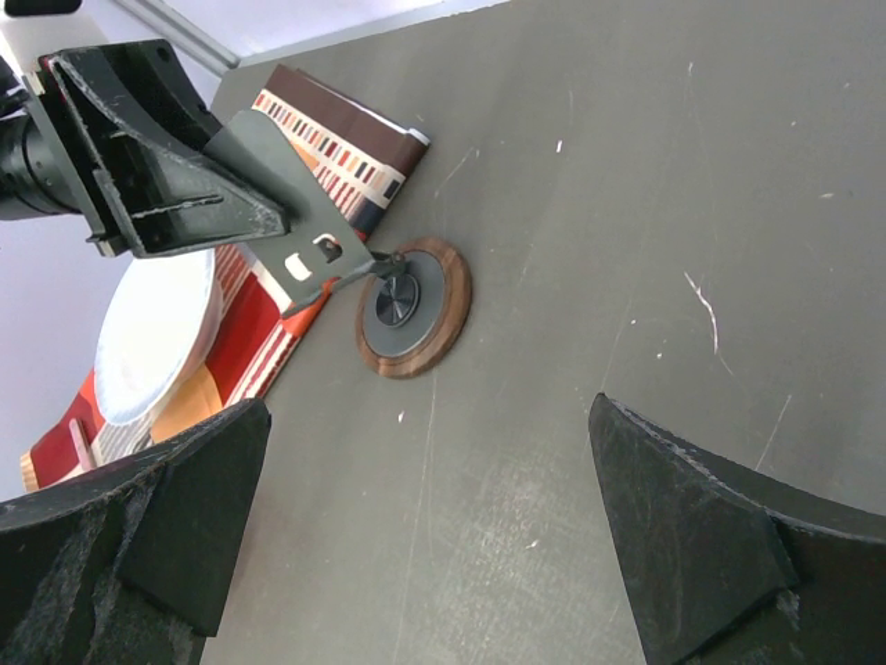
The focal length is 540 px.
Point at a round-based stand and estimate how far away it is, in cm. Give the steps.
Position in the image: (413, 312)
Opposite edges: (366, 362), (461, 258)
Size in the image = √((461 − 366)² + (362 − 258)²) = 141 px
Real size ≈ 9.1 cm
Distance from the camera = focal length × real size / size in the image = 540 × 9.1 / 141 = 34.9 cm
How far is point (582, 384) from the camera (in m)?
0.265
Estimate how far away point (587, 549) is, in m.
0.240
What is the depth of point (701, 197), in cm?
25.6
